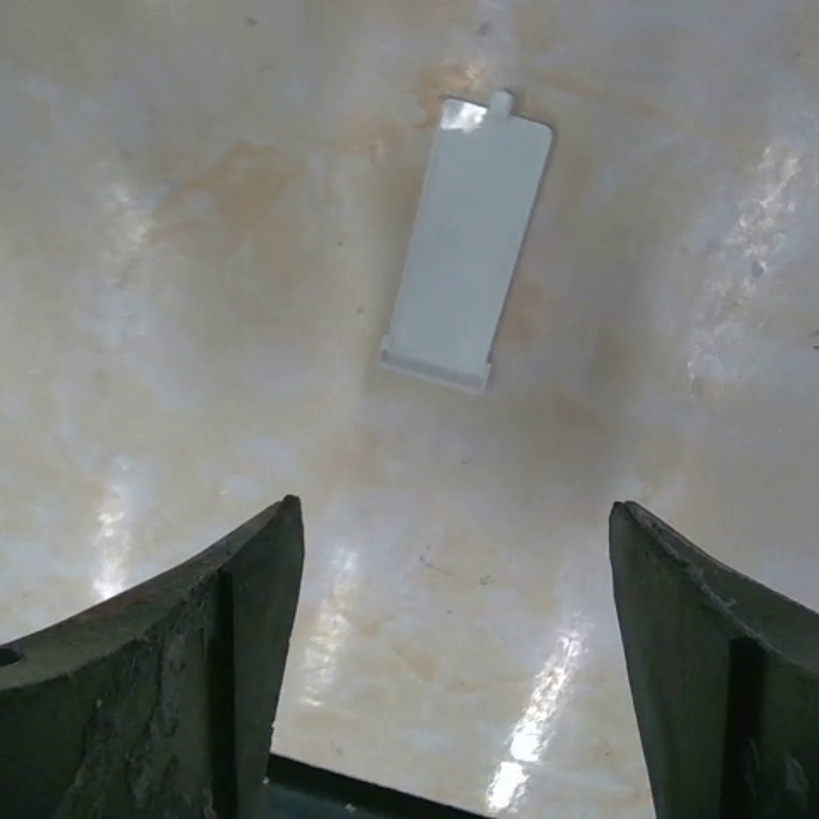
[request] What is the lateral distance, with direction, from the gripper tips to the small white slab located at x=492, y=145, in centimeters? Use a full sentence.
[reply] Lining my fingers up with the small white slab takes a sideways move of 0.8 cm right.
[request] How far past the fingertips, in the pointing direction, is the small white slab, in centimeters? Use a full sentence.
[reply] Along where the gripper points, the separation between its tips and the small white slab is 6.3 cm.
